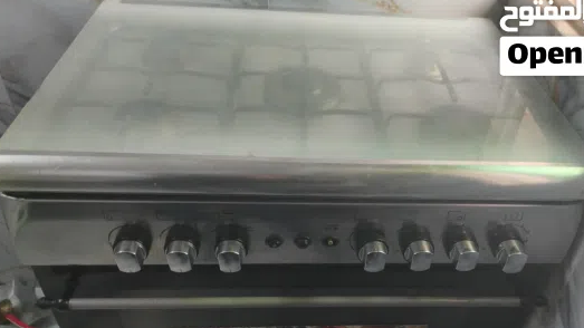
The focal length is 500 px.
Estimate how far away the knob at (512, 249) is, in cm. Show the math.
Endpoints: (502, 226), (518, 272)
True size ≈ 7.7 cm
Apparent size = √((518 - 502)² + (272 - 226)²) = 49 px
Distance = focal length · true size / apparent size = 500 · 7.7 / 49 = 78.6 cm
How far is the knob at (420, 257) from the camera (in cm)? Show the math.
Endpoints: (419, 239), (419, 271)
True size ≈ 4.8 cm
Apparent size = 271 - 239 = 32 px
Distance = focal length · true size / apparent size = 500 · 4.8 / 32 = 75.0 cm
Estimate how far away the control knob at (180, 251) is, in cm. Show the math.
Endpoints: (182, 224), (182, 273)
True size ≈ 7.2 cm
Apparent size = 273 - 224 = 49 px
Distance = focal length · true size / apparent size = 500 · 7.2 / 49 = 73.5 cm
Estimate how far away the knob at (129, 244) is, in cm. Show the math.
Endpoints: (131, 222), (131, 273)
True size ≈ 7.4 cm
Apparent size = 273 - 222 = 51 px
Distance = focal length · true size / apparent size = 500 · 7.4 / 51 = 72.5 cm
